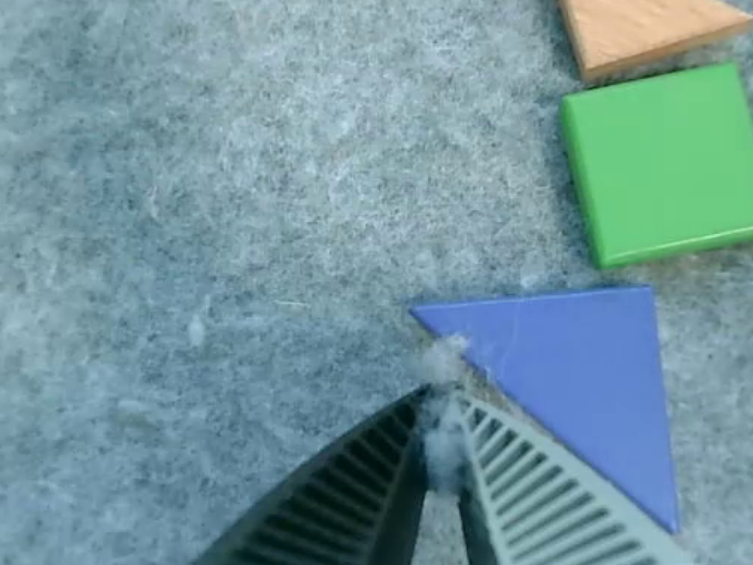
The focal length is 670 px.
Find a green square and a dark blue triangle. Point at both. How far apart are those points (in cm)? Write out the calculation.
Green square: at (670, 175), depth ≈ 12.9 cm
Dark blue triangle: at (573, 357), depth ≈ 12.7 cm
Offset across the image ≈ 4.0 cm
Depth offset = 12.9 − 12.7 = 0.2 cm
Straight-line distance = √(offset across the image² + depth offset²) = √(4.0² + 0.2²) = 4.0 cm
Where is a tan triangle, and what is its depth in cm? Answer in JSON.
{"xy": [629, 14], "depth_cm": 13.4}
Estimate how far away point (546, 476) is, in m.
0.098
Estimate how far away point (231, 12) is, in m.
0.152
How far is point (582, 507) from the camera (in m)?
0.091
